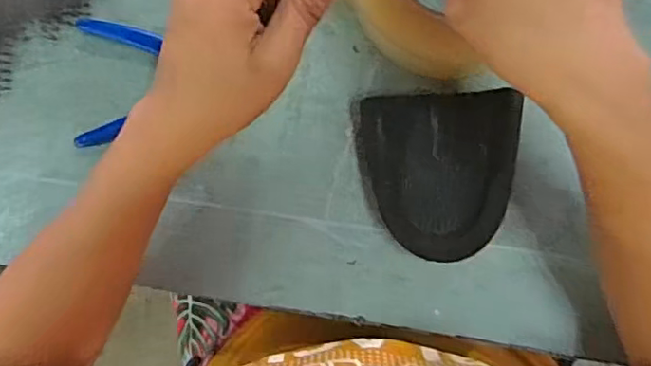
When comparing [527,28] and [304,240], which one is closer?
[527,28]

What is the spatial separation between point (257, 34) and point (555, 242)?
0.775 ft

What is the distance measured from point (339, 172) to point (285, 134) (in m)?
0.047

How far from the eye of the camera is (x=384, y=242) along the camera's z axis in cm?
39.0

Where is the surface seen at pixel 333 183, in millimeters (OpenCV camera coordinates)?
(6, 0, 398)

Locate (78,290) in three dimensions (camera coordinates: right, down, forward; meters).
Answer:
(-0.144, 0.063, 0.337)

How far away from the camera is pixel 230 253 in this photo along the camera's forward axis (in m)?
0.411

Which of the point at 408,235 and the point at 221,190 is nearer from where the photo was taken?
the point at 408,235

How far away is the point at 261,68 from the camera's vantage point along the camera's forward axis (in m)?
0.263

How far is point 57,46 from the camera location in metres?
0.418

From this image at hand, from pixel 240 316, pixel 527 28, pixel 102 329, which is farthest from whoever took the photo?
pixel 240 316

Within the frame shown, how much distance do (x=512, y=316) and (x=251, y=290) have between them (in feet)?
0.582

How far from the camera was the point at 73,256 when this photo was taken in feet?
1.081

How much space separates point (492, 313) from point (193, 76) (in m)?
0.248

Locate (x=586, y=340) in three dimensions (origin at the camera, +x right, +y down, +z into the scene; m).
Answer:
(0.169, 0.102, 0.375)

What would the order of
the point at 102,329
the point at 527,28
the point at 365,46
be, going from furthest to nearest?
the point at 365,46, the point at 102,329, the point at 527,28

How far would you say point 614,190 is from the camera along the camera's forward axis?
0.260 metres

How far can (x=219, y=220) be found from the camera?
41.4 centimetres

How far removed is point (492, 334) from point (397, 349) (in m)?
0.069

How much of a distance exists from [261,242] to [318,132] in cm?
8.7

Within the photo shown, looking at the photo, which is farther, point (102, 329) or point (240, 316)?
point (240, 316)

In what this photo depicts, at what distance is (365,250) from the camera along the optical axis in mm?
394

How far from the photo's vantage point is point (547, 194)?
37.5 centimetres
